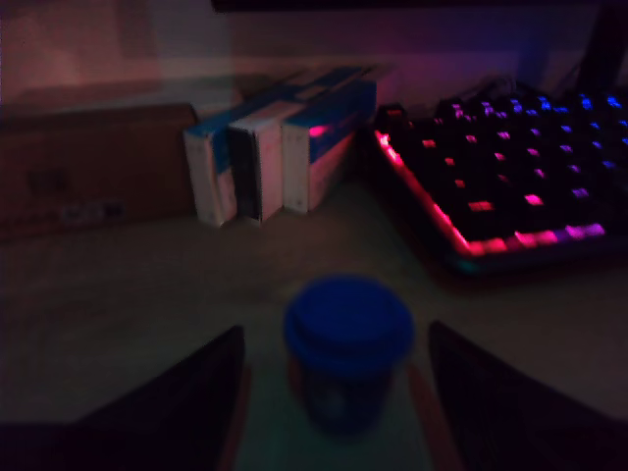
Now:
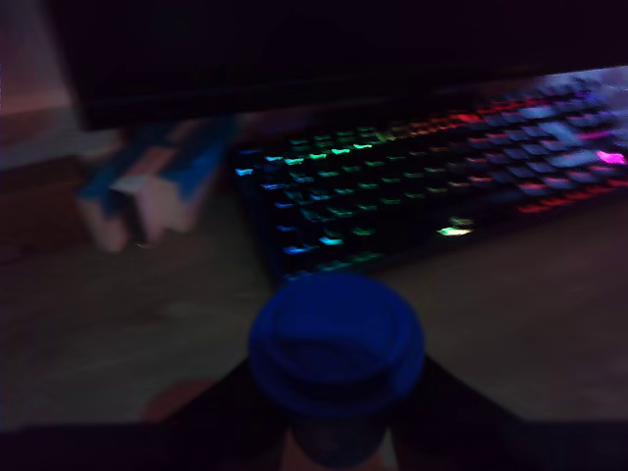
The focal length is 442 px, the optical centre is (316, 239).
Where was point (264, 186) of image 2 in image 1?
[420, 143]
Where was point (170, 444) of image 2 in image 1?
on the gripper
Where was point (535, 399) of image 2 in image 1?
out of view
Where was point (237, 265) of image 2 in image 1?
[378, 247]
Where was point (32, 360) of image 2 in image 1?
[93, 332]
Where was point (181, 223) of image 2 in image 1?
[305, 192]
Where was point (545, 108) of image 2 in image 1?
out of view
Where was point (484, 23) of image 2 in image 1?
out of view
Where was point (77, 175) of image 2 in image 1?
[190, 114]
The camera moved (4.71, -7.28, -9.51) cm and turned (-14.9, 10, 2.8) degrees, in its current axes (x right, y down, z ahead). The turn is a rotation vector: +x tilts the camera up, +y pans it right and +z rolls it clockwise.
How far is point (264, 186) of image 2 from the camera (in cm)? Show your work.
Same point in image 1: (420, 143)
Lens distortion: small
Without the rotation = (420, 143) rotated by (14.9, -10, -2.8) degrees = (339, 13)
Parallax in y = 13 - 186 = -173 px
Pixels from centre = 13 - 239 = -226 px
Depth = (focal length * move down - pixels from centre * move ahead) / parallax = (442 * (-7.28) - (-226) * (-9.51)) / (-173) = (-3217.76 - 2149.26) / (-173) = -5367.02 / (-173) = 31.0 cm
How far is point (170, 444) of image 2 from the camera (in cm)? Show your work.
Same point in image 1: it moves with the camera, so can't triangulate
Depth ~ 5.5 cm
